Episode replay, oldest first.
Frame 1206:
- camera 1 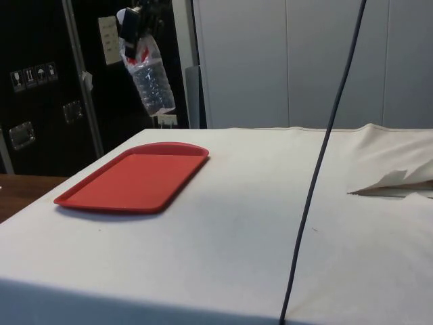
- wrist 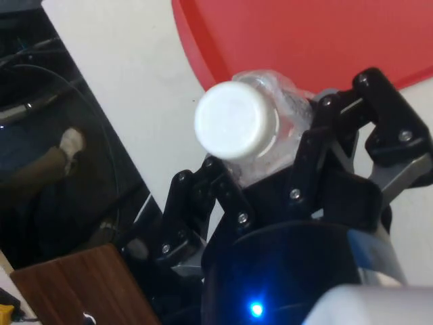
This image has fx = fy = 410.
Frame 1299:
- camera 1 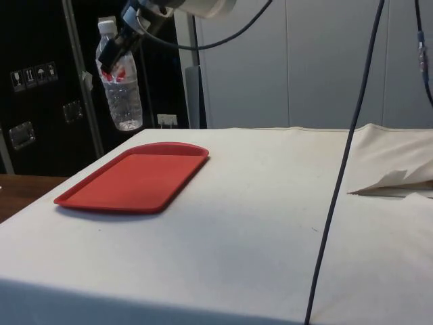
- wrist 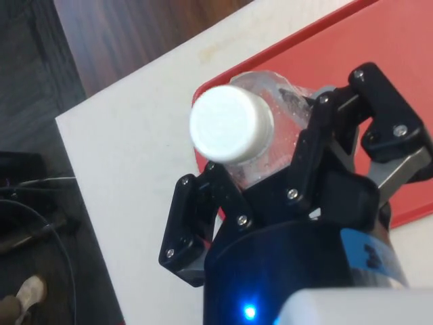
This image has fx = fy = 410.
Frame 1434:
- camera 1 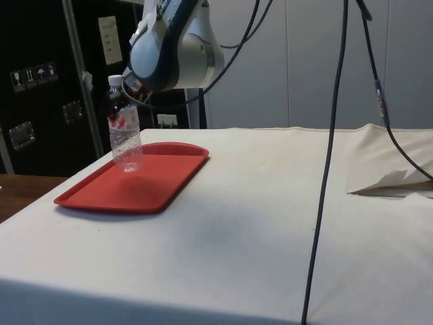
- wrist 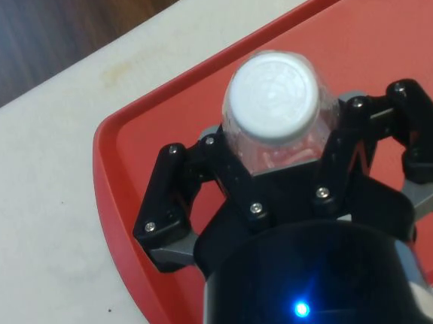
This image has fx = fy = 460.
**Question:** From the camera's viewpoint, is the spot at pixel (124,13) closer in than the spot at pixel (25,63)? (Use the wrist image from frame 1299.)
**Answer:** Yes

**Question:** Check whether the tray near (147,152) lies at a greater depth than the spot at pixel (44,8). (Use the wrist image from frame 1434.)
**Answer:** No

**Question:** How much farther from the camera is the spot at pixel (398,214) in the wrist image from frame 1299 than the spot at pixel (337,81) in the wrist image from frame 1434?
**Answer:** 7 centimeters

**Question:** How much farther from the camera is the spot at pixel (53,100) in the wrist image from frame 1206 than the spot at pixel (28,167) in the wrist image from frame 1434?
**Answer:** 120 centimeters

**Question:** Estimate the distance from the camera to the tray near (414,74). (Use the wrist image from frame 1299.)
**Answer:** 48 centimeters

